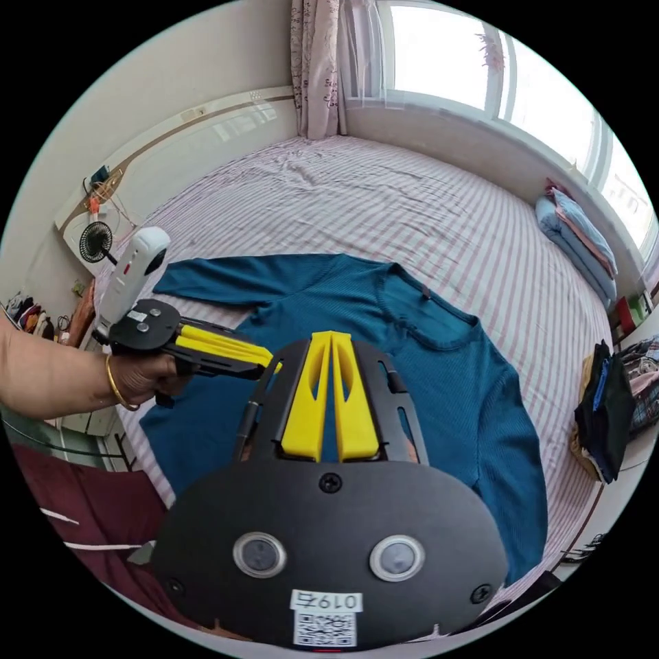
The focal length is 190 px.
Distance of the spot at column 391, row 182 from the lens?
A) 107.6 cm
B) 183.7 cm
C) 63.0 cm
C)
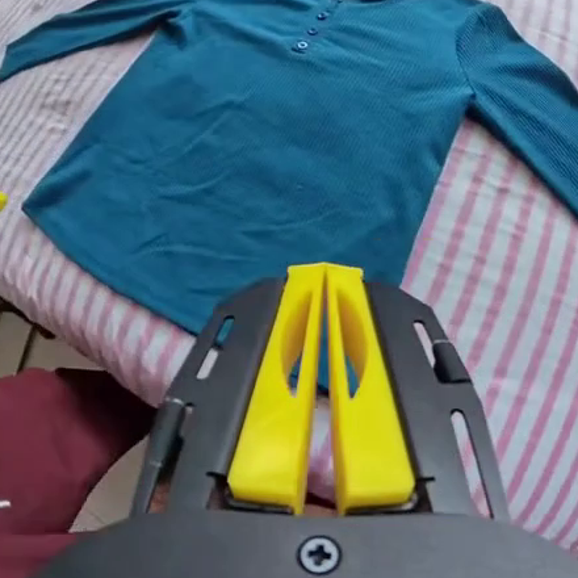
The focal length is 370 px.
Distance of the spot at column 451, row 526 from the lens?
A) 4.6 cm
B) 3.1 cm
A)
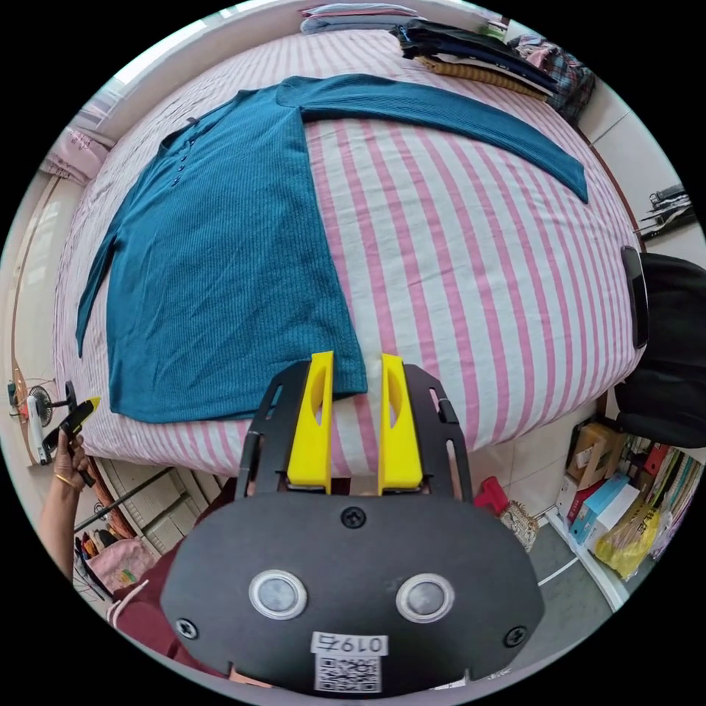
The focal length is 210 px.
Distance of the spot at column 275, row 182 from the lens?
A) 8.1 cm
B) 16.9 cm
B)
